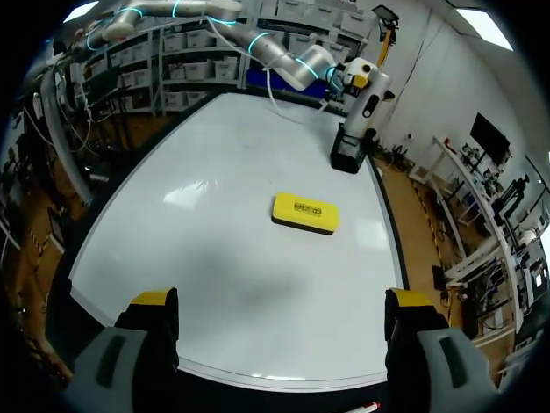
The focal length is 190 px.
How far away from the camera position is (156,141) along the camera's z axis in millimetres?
409

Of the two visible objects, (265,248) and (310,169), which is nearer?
(265,248)

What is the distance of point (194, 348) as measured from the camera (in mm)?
161

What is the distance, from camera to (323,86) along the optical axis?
160.8cm

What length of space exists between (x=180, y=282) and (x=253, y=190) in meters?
0.206

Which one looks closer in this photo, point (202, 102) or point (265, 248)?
point (265, 248)

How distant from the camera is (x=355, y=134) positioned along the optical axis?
363mm

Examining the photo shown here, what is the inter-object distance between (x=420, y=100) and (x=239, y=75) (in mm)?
2486

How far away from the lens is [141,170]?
0.335 metres

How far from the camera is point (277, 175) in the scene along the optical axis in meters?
0.381

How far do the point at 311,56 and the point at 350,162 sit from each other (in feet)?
1.215

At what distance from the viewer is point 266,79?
5.255 ft

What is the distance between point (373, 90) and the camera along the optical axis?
27.6cm

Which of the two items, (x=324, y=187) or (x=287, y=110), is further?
(x=287, y=110)

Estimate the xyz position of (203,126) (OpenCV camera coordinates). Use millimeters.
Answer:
(-210, -236, 480)

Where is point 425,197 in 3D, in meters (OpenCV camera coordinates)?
(2.003, -0.141, 1.878)

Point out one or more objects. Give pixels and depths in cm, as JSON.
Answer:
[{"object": "holder", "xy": [346, 155], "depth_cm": 41.2}, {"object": "board", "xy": [216, 260], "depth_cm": 24.5}, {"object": "probe", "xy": [363, 100], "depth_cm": 30.3}]

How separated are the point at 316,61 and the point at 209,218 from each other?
54.9 cm
